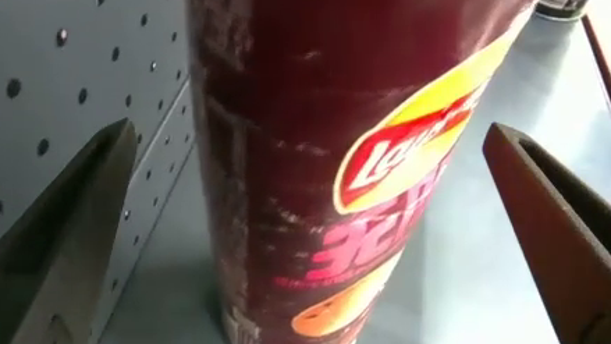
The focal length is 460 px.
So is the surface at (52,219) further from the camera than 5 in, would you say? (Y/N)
N
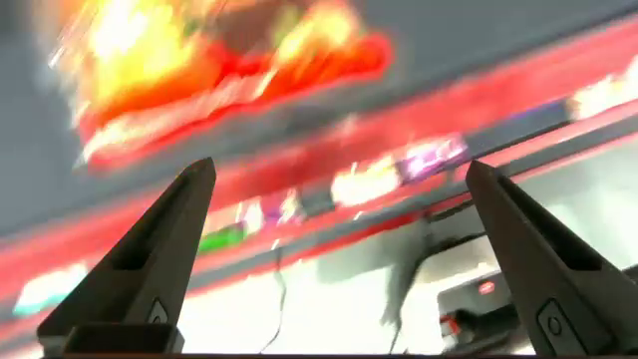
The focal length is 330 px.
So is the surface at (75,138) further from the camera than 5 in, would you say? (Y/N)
Y
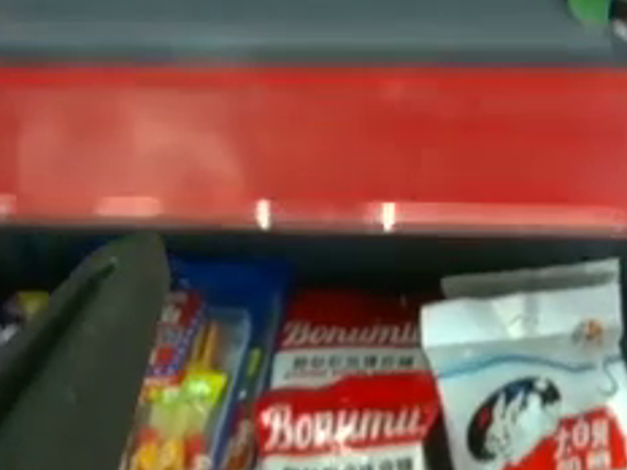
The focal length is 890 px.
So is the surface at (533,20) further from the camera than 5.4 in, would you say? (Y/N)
Y
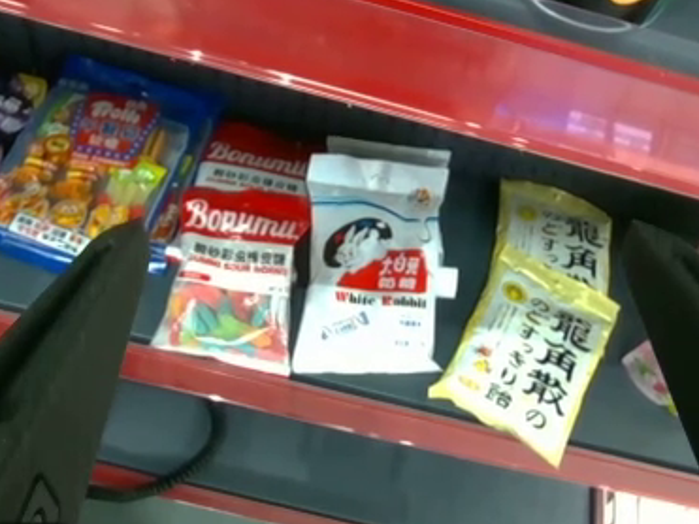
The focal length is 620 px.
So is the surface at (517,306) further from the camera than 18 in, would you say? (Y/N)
Y
